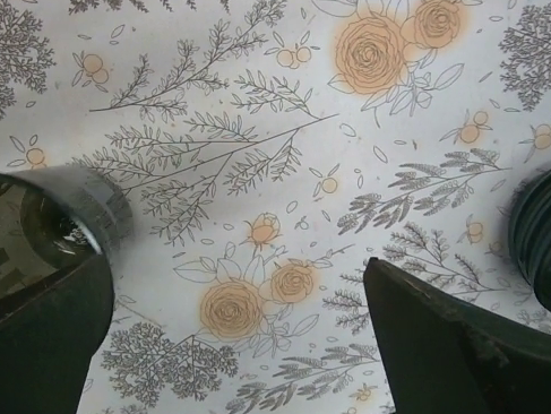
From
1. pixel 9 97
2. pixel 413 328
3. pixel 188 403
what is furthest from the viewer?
pixel 188 403

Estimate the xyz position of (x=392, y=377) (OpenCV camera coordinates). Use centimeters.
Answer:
(3.3, 4.9, 12.8)

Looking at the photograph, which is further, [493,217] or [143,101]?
[493,217]

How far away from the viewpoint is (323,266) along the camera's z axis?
278 millimetres

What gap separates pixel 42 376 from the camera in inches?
3.83

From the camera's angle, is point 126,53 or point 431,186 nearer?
point 126,53

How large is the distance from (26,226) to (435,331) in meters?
0.218

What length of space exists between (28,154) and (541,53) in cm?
30.0

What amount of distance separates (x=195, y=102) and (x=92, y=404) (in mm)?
203

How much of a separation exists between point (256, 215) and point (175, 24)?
11.5 centimetres

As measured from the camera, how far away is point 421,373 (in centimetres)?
10.8

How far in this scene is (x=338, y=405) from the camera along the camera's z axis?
302 millimetres

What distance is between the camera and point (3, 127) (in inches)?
9.18

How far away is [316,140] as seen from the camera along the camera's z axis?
261 mm

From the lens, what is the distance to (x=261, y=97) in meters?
0.251

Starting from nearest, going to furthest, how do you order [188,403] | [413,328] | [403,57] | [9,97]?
[413,328] → [9,97] → [403,57] → [188,403]

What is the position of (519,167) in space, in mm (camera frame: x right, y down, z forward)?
(150, -24, 283)

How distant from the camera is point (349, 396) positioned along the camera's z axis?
30.2 centimetres

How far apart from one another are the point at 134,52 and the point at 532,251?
245 millimetres

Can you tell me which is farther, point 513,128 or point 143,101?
point 513,128

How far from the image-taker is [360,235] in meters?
0.278

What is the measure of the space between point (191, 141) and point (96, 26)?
0.079 m

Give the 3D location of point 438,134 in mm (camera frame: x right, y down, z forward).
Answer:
(96, -43, 271)
